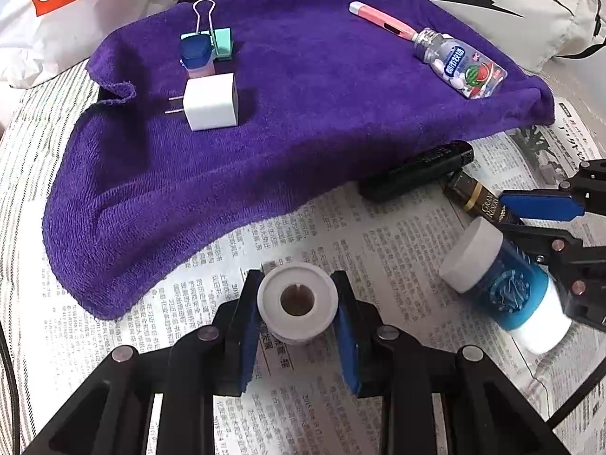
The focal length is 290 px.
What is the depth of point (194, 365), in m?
0.063
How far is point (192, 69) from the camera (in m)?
0.160
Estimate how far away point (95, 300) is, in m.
0.106
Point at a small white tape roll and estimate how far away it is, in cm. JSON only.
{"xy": [298, 298], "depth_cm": 10.2}
